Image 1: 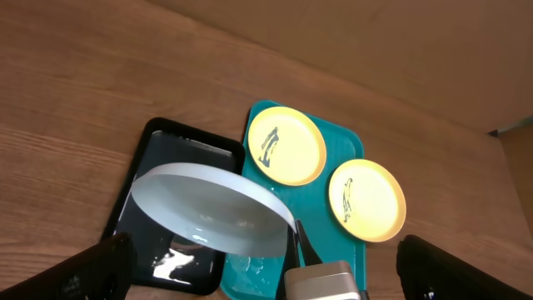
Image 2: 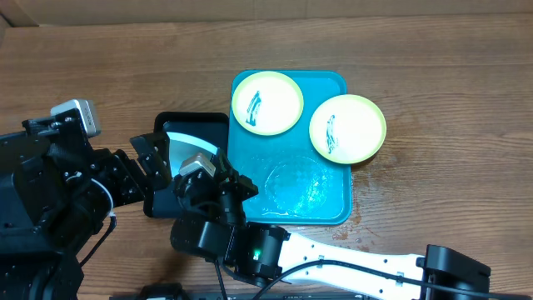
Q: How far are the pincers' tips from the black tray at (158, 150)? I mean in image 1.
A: Approximately 44.9 centimetres.
